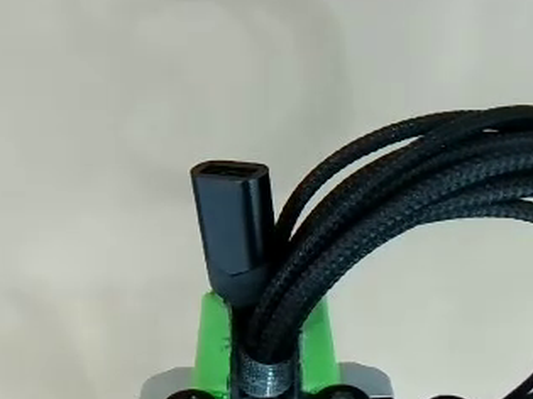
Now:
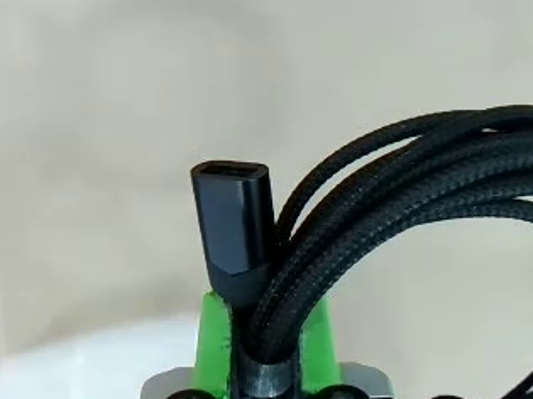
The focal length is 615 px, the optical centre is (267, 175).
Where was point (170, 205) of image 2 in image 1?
[131, 387]
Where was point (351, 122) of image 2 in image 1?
hidden
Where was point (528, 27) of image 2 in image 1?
[507, 301]
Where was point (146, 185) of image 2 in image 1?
[112, 366]
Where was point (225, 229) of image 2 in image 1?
on the gripper
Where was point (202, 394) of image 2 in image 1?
on the gripper
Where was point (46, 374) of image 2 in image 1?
out of view
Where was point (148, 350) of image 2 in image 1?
out of view
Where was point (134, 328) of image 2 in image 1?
out of view
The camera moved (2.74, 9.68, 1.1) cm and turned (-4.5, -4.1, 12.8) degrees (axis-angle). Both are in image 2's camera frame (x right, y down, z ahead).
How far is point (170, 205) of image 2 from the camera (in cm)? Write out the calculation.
Same point in image 1: (131, 387)
Lens distortion: too large to triangulate
Depth ≈ 36.0 cm
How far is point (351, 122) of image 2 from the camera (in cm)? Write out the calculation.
Same point in image 1: hidden, so can't triangulate
Depth ≈ 34.3 cm
